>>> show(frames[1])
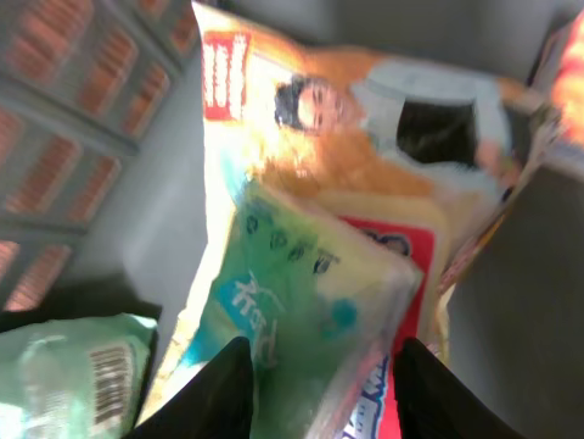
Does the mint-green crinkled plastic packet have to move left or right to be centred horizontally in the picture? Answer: Right.
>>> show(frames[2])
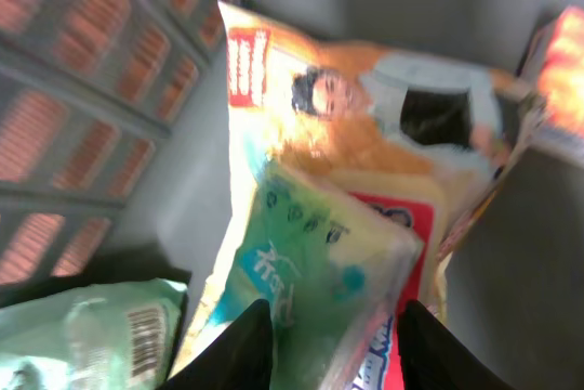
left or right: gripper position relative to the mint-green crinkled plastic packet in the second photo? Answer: Right.
